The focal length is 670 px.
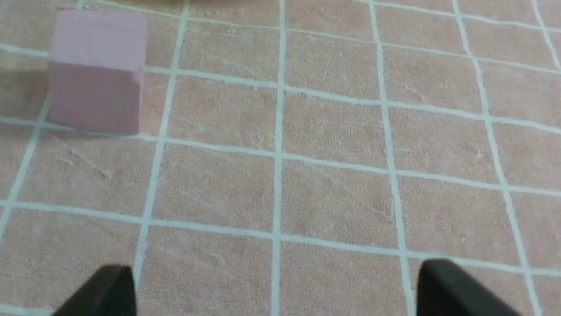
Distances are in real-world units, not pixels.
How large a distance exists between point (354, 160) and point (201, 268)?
0.274 feet

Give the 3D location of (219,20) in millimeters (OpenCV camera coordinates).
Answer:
(-30, -67, 326)

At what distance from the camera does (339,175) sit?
0.276 m

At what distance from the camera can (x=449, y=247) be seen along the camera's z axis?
26.2 cm

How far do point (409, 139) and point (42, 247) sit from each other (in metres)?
0.158

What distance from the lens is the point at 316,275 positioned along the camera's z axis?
0.797 ft

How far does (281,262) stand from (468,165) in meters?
0.099

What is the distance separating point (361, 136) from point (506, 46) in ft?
0.369

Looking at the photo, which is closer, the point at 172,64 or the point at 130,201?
the point at 130,201

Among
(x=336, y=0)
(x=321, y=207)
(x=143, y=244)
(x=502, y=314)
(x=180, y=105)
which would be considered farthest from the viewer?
(x=336, y=0)

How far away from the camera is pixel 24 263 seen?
225 mm

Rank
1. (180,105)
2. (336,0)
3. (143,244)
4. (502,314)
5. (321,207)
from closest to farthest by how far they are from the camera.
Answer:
(502,314) → (143,244) → (321,207) → (180,105) → (336,0)

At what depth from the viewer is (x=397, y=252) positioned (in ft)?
0.839

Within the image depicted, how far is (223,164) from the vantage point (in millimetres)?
268

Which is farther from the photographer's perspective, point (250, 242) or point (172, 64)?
point (172, 64)

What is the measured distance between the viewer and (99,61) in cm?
24.4

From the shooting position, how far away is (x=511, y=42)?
1.172 ft

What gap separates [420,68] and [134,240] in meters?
0.167

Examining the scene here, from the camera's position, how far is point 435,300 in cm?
10.8

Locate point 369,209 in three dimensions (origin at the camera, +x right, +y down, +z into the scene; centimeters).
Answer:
(3.5, 2.0, 26.7)

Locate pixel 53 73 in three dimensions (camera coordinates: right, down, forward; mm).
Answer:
(-84, -31, 245)

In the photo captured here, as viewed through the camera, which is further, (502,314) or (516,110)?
(516,110)
